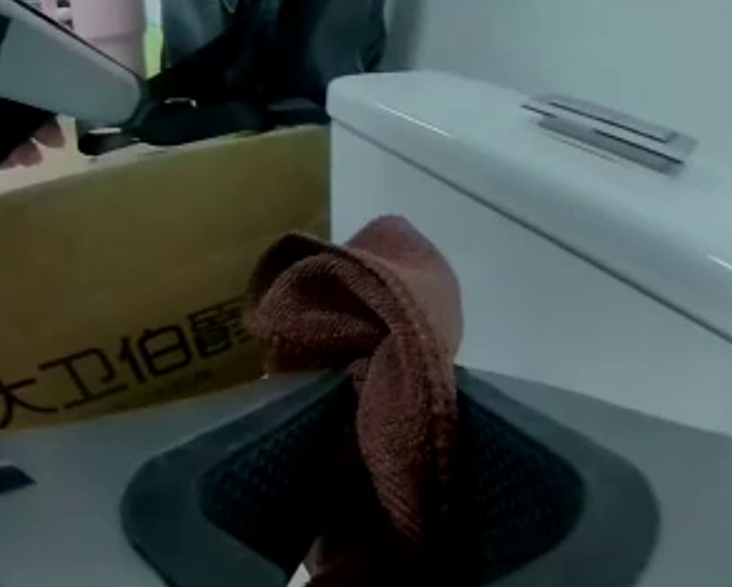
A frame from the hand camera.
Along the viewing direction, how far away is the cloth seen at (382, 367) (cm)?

10.5 cm

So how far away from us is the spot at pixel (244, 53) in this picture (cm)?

31.0 cm

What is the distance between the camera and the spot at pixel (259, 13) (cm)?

29.2 cm

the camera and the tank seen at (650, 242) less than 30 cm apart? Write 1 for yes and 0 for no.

1

